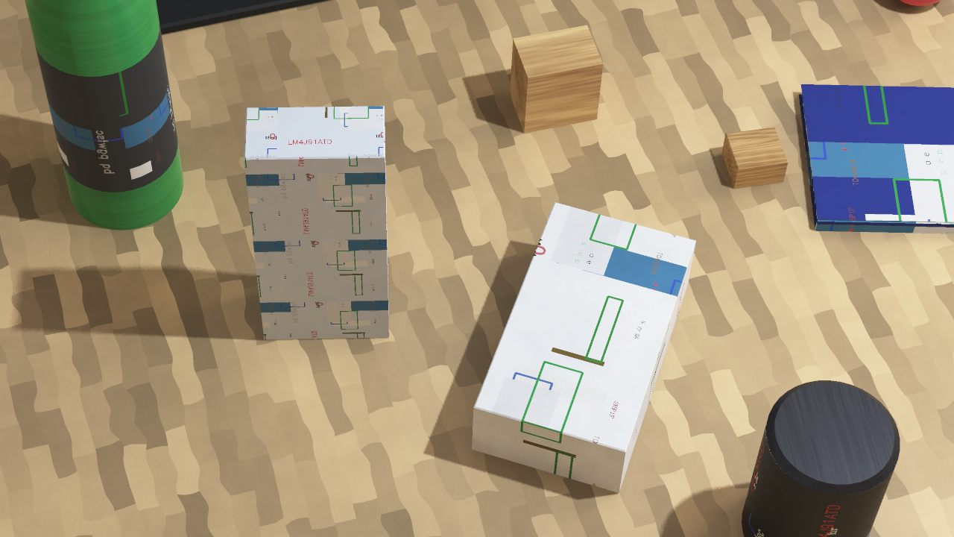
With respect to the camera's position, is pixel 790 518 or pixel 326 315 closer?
pixel 790 518

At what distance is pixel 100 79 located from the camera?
3.807 feet

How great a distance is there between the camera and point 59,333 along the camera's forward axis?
4.030 ft

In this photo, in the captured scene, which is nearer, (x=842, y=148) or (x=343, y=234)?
(x=343, y=234)

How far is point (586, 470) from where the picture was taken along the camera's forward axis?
1160 mm

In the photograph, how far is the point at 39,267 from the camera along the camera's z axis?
1259 millimetres

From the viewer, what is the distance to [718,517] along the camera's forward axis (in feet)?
3.807

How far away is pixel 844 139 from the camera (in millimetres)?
1325

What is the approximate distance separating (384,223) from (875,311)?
337 millimetres

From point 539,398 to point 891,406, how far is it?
0.230 metres

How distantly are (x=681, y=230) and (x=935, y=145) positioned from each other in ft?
0.623

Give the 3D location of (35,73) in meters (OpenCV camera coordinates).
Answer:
(-0.309, -0.137, 1.358)

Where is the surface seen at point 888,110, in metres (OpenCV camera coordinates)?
(0.285, -0.110, 1.342)

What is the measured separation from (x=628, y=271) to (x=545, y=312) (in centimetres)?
6.2

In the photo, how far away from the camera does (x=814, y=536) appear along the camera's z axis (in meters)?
1.089

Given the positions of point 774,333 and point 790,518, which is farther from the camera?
point 774,333

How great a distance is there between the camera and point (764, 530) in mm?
1114
